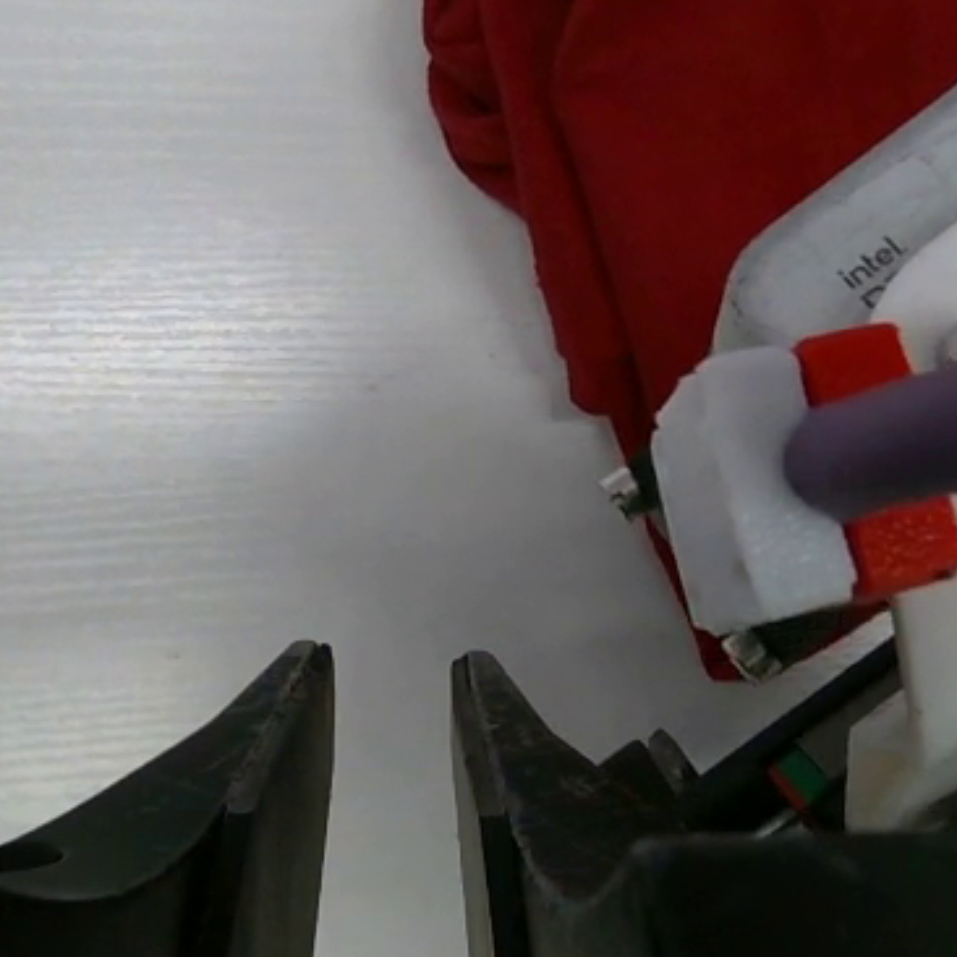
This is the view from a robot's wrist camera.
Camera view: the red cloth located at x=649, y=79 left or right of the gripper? Right.
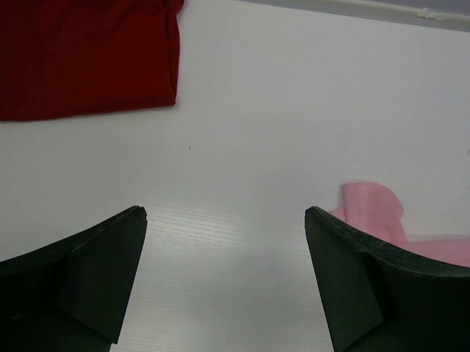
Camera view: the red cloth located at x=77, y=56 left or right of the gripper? Left.
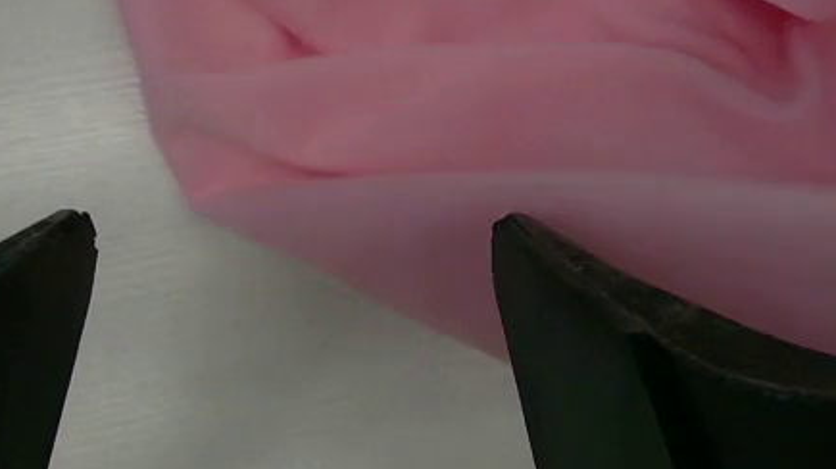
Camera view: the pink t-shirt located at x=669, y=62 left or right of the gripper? Right.
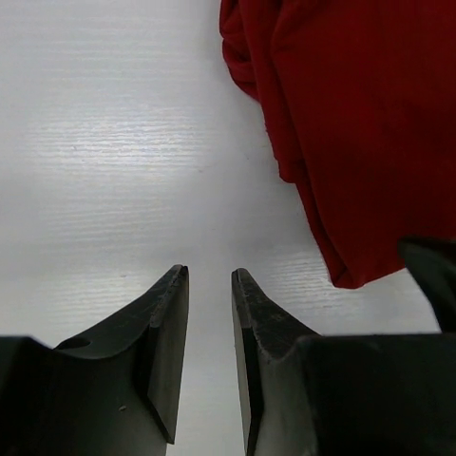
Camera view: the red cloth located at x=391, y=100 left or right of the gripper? Right.
